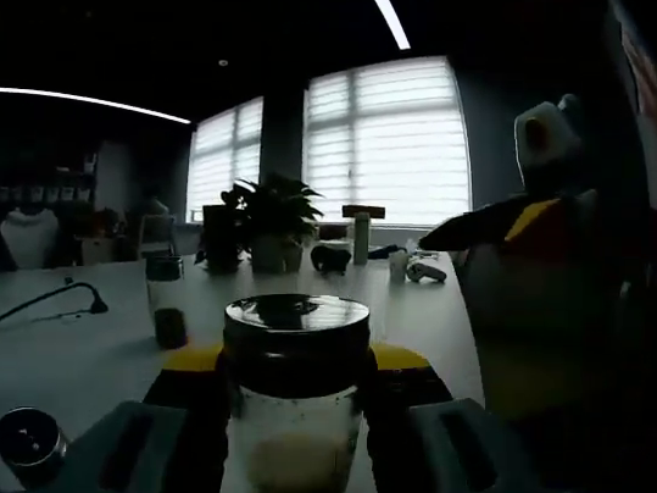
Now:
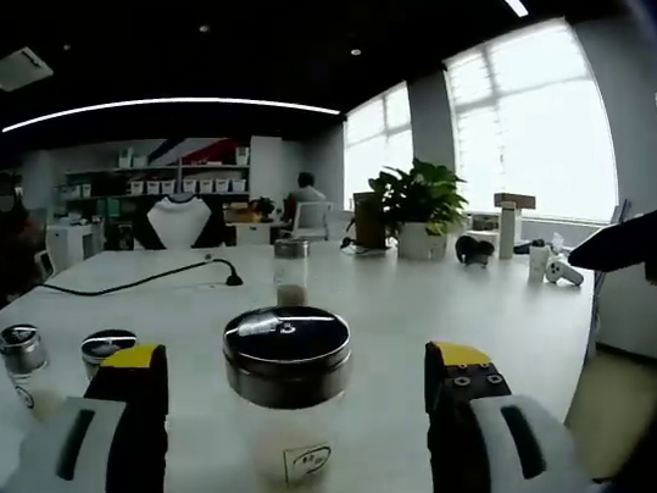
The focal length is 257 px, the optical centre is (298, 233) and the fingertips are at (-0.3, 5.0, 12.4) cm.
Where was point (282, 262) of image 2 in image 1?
[157, 285]
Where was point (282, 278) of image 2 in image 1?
[157, 302]
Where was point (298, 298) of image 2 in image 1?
[173, 321]
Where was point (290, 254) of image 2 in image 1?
[162, 274]
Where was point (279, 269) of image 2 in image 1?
[153, 291]
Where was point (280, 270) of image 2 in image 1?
[155, 293]
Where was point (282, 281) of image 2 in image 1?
[158, 305]
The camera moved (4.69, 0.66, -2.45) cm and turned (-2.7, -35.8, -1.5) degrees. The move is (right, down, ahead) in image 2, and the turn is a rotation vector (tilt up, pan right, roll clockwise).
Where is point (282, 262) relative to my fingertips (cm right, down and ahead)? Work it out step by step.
In image 1: (157, 285)
Lens distortion: too large to triangulate
Estimated depth ≈ 37.7 cm
Right of the camera = (x - centre x) * depth / focal length = (282 - 298) * 37.7 / 257 = -2.3 cm
Down from the camera = (y - centre y) * depth / focal length = (262 - 233) * 37.7 / 257 = 4.3 cm
Offset = (right, down, depth) - fingertips = (-2.3, 4.3, 37.7) - (-0.3, 5.0, 12.4) = (-2.0, -0.7, 25.3) cm
Is that point where the fingertips would close? no
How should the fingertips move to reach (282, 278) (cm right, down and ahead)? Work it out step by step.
In image 1: (157, 302)
Lens distortion: too large to triangulate
Estimated depth ≈ 38.2 cm
Right of the camera = (x - centre x) * depth / focal length = (282 - 298) * 38.2 / 257 = -2.4 cm
Down from the camera = (y - centre y) * depth / focal length = (278 - 233) * 38.2 / 257 = 6.7 cm
Offset = (right, down, depth) - fingertips = (-2.4, 6.7, 38.2) - (-0.3, 5.0, 12.4) = (-2.1, 1.7, 25.8) cm
Is that point where the fingertips would close? no
